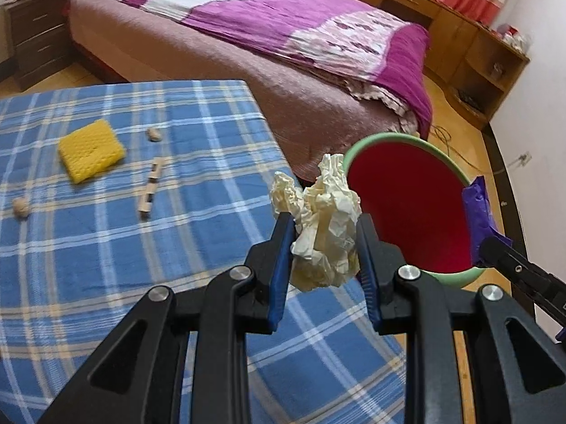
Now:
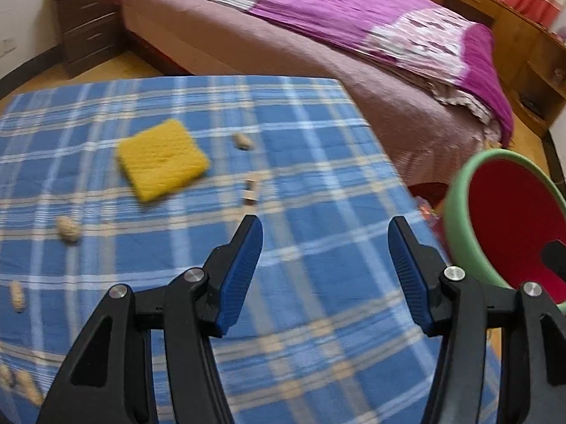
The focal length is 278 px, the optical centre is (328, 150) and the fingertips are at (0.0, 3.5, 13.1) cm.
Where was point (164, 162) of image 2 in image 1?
[91, 152]
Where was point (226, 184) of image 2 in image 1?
[138, 168]
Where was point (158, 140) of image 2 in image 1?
[88, 135]
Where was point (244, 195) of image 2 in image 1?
[149, 175]
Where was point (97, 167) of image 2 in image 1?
[43, 159]
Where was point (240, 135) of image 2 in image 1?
[152, 130]
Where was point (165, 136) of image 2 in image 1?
[93, 132]
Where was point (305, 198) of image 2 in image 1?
[197, 177]
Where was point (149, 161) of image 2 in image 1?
[80, 152]
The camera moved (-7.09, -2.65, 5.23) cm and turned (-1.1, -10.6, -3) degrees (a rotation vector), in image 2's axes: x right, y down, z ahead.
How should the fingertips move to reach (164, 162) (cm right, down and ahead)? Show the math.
Same point in image 1: (91, 152)
Lens distortion: too large to triangulate
Depth ~ 22.4 cm
Right of the camera ~ -15.2 cm
Down from the camera ~ 1.1 cm
From the fingertips = (right, down, depth) - fingertips = (-15.2, 1.1, 22.4) - (0.0, 3.5, 13.1) = (-15.2, -2.4, 9.3) cm
Between the fingers? no
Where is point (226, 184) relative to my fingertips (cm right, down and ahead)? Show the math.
Same point in image 1: (138, 168)
Lens distortion: large, but it mostly cancels out here
Corrected for the turn = (138, 168) rotated by (1.1, 10.6, 3) degrees = (205, 153)
Disparity in y = 153 - 184 = -31 px
Pixels from centre = 153 - 150 = 3 px
Depth = (focal length * move down - pixels from centre * move ahead) / disparity = (278 * (-2.65) - 3 * 5.23) / (-31) = (-736.7 - 15.69) / (-31) = -752.39 / (-31) = 24.3 cm
Right of the camera ~ -9.4 cm
Down from the camera ~ 3.2 cm
From the fingertips = (right, down, depth) - fingertips = (-9.4, 3.2, 24.3) - (0.0, 3.5, 13.1) = (-9.4, -0.3, 11.2) cm
Between the fingers? no
